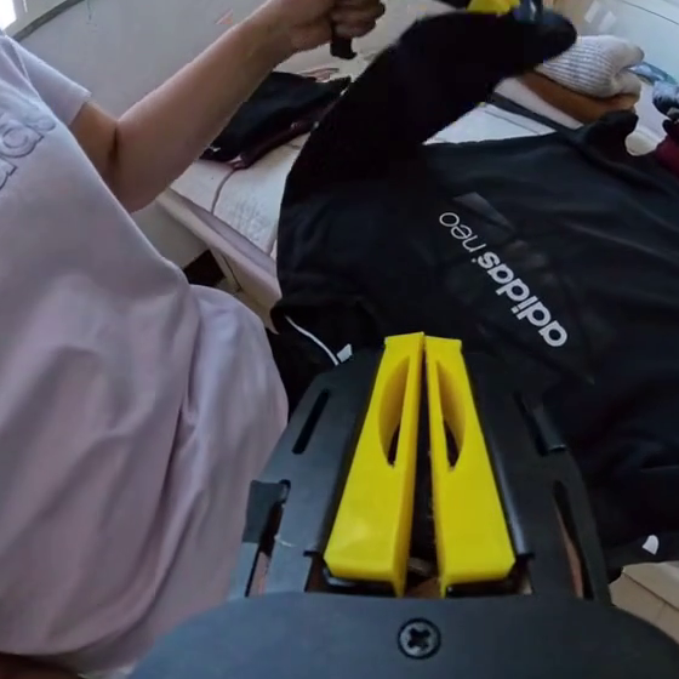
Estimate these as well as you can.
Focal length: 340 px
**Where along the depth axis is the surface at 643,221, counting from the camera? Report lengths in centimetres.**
34.9

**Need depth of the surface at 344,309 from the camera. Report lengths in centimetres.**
41.1

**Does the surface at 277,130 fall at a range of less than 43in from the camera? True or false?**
True

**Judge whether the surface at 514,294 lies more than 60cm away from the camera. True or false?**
False

